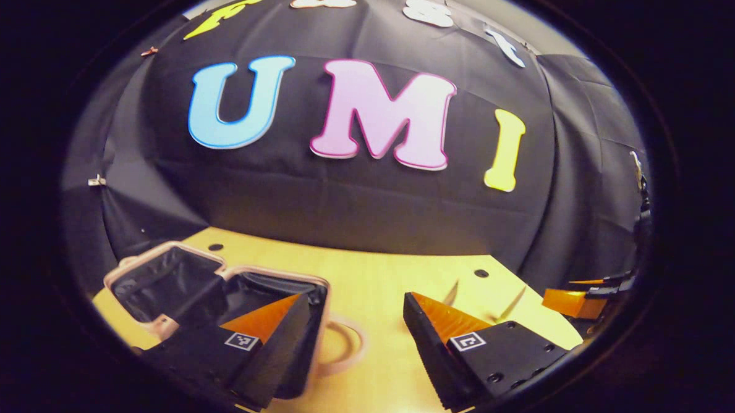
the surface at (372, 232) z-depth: 59.3 cm
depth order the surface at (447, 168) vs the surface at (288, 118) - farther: the surface at (447, 168)
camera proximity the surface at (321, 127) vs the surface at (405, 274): the surface at (321, 127)
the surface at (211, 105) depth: 35.2 cm
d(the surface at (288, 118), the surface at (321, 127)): 9.1 cm
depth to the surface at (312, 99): 41.2 cm
